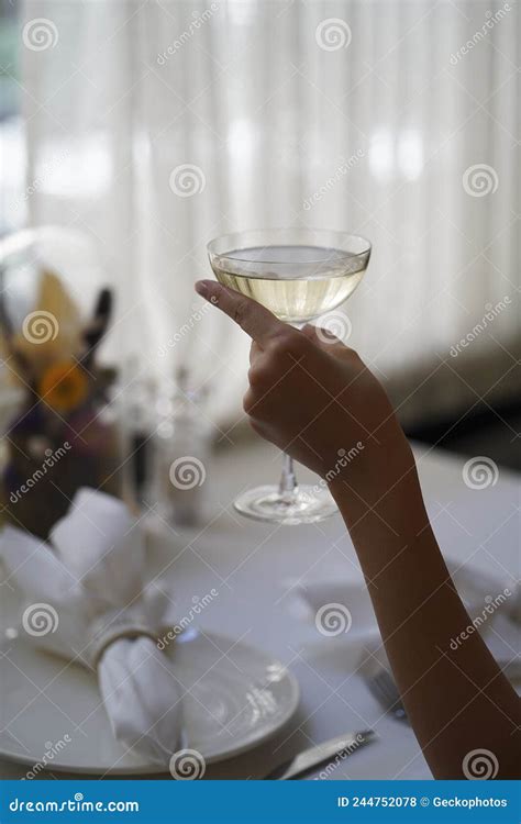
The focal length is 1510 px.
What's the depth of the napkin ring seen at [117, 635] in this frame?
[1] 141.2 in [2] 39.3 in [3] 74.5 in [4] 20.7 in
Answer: [2] 39.3 in
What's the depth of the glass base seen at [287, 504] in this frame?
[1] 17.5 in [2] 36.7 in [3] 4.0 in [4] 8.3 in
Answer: [2] 36.7 in
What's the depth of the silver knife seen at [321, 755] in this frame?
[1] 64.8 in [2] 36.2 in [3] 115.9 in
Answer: [2] 36.2 in
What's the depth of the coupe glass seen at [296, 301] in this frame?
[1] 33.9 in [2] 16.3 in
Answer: [1] 33.9 in
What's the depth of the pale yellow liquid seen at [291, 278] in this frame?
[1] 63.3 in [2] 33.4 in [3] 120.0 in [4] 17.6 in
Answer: [2] 33.4 in
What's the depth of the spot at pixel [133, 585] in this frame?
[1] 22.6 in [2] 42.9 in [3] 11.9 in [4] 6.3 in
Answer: [2] 42.9 in
